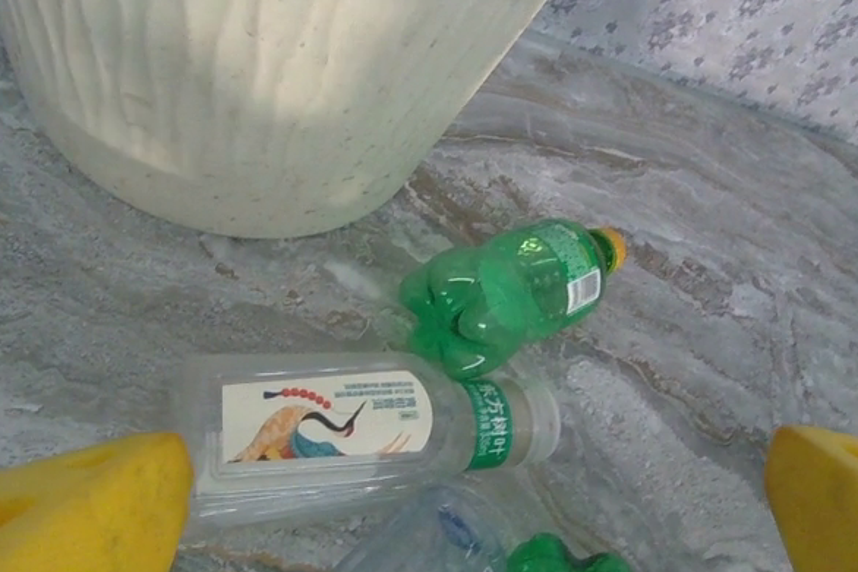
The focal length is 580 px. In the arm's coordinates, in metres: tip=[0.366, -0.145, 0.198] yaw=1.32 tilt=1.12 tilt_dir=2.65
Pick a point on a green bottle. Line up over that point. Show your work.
Green bottle: pixel (486, 300)
Going straight down, the gripper lands at: (269, 570)
Gap right in the picture ≈ 0.063 m
Gap up in the picture ≈ 0.107 m
Picture right, in the arm's axes = (cos(yaw), sin(yaw)) = (cos(1.32), sin(1.32)) = (0.248, 0.969)
Picture up, in the arm's axes = (-sin(yaw), cos(yaw)) = (-0.969, 0.248)
Move = gap right × picture right + gap up × picture up = 0.063 × (0.248, 0.969) + 0.107 × (-0.969, 0.248) = (-0.088, 0.088) m
Target = tip + move = (0.366, -0.145) + (-0.088, 0.088) = (0.278, -0.057) m
Length of the move = √((-0.088)² + 0.088²) = 0.124 m
Lined up already (within 0.02 m)? 0.124 ≥ 0.02, so no
